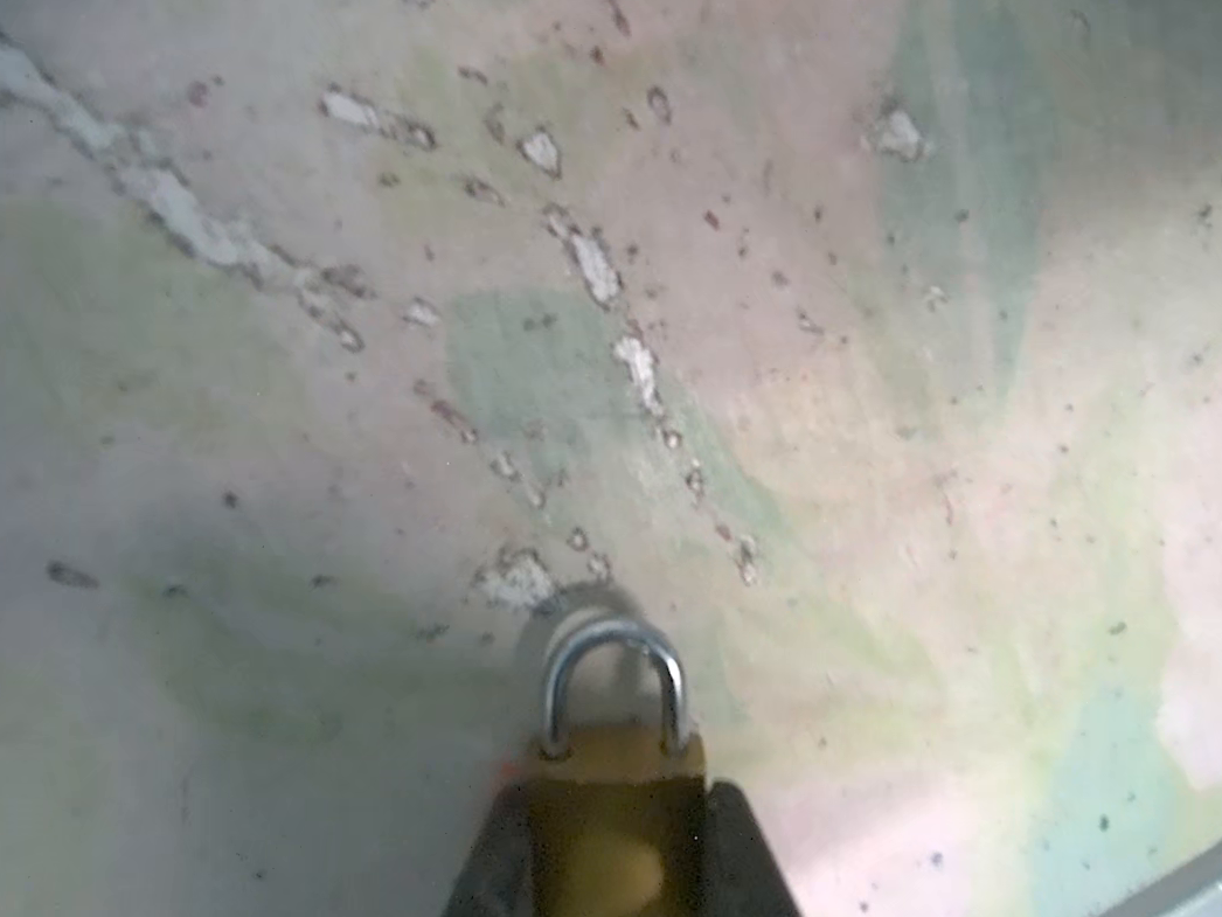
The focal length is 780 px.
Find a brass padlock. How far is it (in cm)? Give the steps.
Pixel: (613, 777)
Edge pixels: (533, 779), (705, 779)
Size in pixels = 705 - 533 = 172 px
Physical size ~ 1.9 cm
Distance from the camera = focal length * physical size / size in pixels = 780 * 1.9 / 172 = 8.6 cm
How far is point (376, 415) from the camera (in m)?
0.085
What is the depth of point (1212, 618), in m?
0.120
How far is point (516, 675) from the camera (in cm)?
9.4
